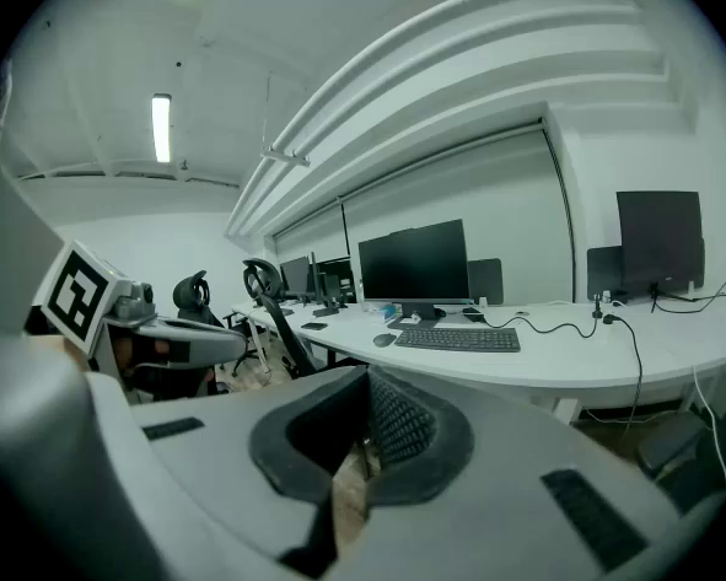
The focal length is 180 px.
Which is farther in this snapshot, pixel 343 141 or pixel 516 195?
pixel 343 141

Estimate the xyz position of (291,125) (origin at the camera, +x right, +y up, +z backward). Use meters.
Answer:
(-0.471, 1.046, -0.896)

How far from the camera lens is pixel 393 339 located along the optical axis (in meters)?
0.727

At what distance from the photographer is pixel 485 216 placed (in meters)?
0.961

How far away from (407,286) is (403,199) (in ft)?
2.788

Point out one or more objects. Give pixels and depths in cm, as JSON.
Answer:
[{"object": "mouse", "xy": [385, 340], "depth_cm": 70.5}]

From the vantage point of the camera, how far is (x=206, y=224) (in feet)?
9.140

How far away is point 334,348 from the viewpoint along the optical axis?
80.5 cm

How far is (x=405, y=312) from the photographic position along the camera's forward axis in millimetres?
933

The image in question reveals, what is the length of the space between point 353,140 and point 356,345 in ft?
4.532

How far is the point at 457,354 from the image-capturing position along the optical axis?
527 mm

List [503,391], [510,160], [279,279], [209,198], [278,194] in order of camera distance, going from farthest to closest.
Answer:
[209,198] → [278,194] → [510,160] → [279,279] → [503,391]

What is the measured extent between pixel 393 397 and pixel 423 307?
821mm

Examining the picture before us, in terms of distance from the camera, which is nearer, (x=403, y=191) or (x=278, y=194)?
(x=403, y=191)

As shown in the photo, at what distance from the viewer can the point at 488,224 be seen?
3.160 feet

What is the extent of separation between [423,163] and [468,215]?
0.502 meters

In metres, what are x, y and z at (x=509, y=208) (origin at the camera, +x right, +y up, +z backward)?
(0.866, 0.478, -0.855)

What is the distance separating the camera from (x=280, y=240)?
2877 millimetres
